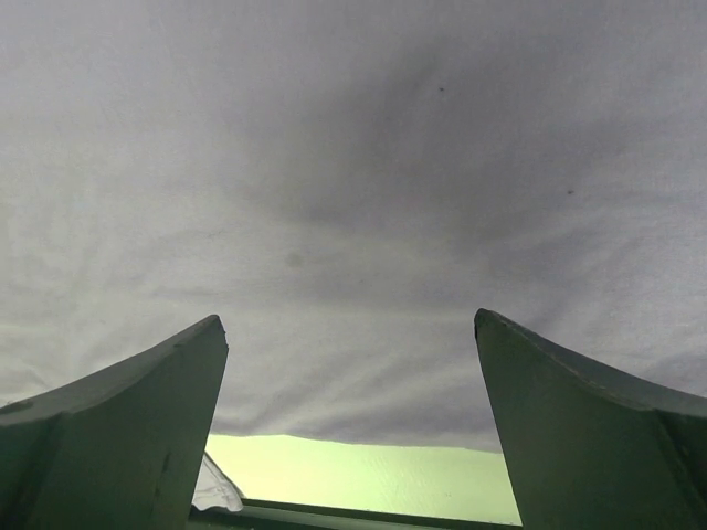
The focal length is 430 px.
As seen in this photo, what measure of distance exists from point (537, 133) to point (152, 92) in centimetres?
15.0

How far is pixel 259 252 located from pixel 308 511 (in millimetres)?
207

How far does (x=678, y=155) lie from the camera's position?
12.5 cm

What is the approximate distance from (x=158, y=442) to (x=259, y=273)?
11.3 centimetres

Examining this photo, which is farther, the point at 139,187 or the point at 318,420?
the point at 318,420

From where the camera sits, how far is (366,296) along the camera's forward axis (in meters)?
0.19

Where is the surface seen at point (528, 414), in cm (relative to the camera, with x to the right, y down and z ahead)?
(4.3, 3.6, 10.7)

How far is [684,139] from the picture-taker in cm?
12.2

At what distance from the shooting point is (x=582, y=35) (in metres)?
0.12

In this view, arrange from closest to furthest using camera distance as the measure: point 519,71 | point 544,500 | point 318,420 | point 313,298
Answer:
point 544,500
point 519,71
point 313,298
point 318,420

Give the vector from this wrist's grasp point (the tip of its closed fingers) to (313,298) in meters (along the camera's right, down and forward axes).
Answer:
(-0.018, -0.005, 0.051)

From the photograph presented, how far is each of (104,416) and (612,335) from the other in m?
0.16

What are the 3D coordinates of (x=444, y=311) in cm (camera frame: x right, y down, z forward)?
(3.7, 1.7, 17.9)

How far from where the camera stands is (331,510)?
0.29 m

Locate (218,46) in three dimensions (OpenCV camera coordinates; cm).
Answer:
(-5.0, -8.3, 15.8)

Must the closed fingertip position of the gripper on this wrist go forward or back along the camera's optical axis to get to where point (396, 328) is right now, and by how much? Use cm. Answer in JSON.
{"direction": "forward", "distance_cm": 4.3}

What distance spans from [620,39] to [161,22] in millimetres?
155

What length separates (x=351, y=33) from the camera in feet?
0.46

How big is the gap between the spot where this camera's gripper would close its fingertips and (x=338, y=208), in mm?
49

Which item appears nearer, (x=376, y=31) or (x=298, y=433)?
(x=376, y=31)

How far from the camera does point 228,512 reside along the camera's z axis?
34.6cm

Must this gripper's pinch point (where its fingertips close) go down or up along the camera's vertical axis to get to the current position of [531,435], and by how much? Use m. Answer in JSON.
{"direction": "down", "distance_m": 0.023}

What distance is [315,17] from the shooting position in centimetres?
14.1

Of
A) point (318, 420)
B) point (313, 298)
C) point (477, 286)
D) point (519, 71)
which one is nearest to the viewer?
point (519, 71)

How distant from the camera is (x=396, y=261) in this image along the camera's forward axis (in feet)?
0.58
